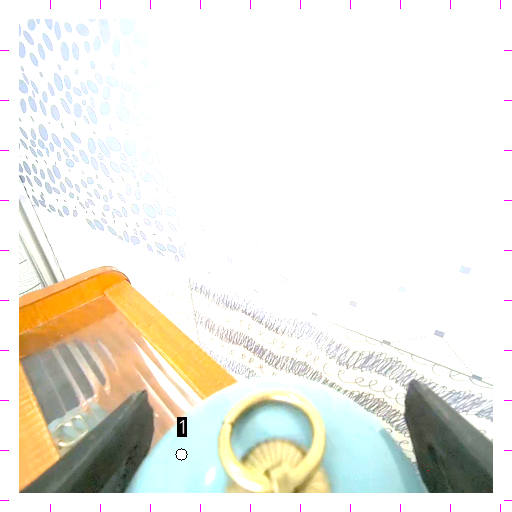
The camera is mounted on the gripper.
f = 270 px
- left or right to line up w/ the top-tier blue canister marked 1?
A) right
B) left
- B) left
